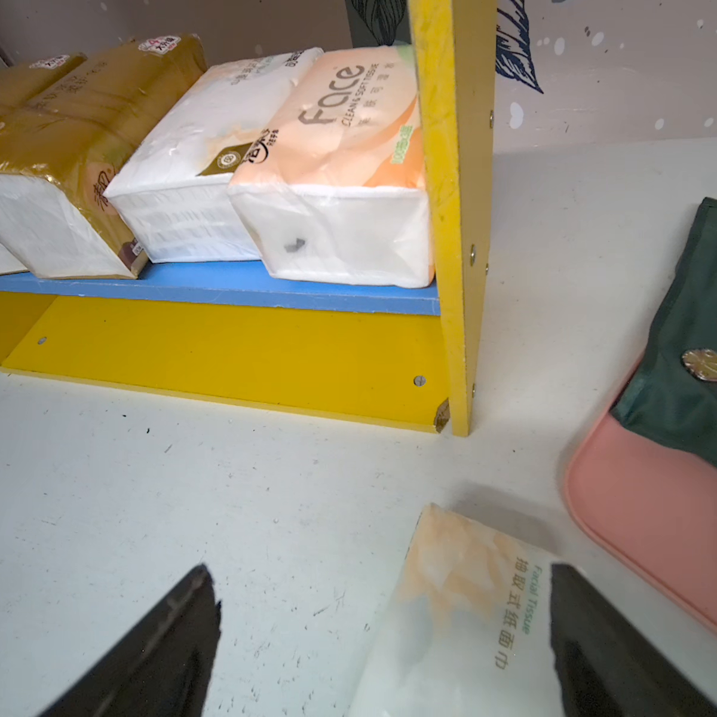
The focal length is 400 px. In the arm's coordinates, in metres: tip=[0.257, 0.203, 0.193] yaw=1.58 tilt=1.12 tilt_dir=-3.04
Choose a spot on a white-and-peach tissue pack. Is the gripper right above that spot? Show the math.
White-and-peach tissue pack: pixel (461, 619)
Going straight down, the gripper lands at: (424, 635)
Offset right in the image ≈ 0.018 m
Offset up in the image ≈ 0.006 m
Image right, in the arm's axes = (cos(yaw), sin(yaw)) = (cos(1.58), sin(1.58)) = (-0.009, 1.000)
Image up, in the arm's axes = (-sin(yaw), cos(yaw)) = (-1.000, -0.009)
Move = offset right · image right + offset up · image up = 0.018 · (-0.009, 1.000) + 0.006 · (-1.000, -0.009) = (-0.006, 0.018) m
Goal = tip + move = (0.257, 0.203) + (-0.006, 0.018) = (0.251, 0.221) m
Length of the move = √((-0.006)² + 0.018²) = 0.019 m
Lined up (within 0.02 m)? 0.019 < 0.02, so yes
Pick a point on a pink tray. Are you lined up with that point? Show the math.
Pink tray: pixel (640, 497)
Going straight down, the gripper lands at: (424, 635)
Offset right in the image ≈ 0.137 m
Offset up in the image ≈ 0.073 m
Image right, in the arm's axes = (cos(yaw), sin(yaw)) = (cos(1.58), sin(1.58)) = (-0.009, 1.000)
Image up, in the arm's axes = (-sin(yaw), cos(yaw)) = (-1.000, -0.009)
Move = offset right · image right + offset up · image up = 0.137 · (-0.009, 1.000) + 0.073 · (-1.000, -0.009) = (-0.074, 0.136) m
Goal = tip + move = (0.257, 0.203) + (-0.074, 0.136) = (0.183, 0.339) m
Length of the move = √((-0.074)² + 0.136²) = 0.155 m
Lined up (within 0.02 m)? 0.155 ≥ 0.02, so no
